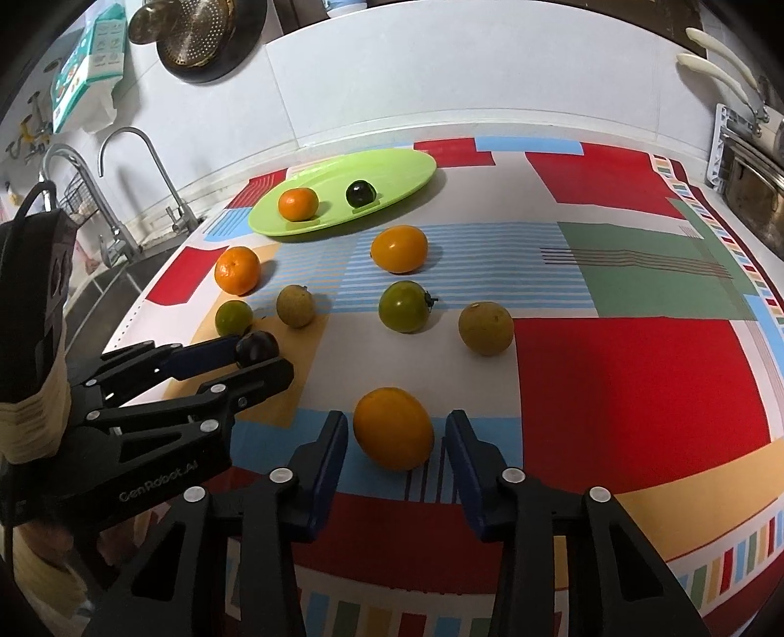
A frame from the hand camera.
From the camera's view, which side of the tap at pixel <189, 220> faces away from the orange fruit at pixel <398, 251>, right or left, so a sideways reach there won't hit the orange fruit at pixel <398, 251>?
left
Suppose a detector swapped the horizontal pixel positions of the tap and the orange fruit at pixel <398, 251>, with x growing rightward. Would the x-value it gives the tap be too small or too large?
too large
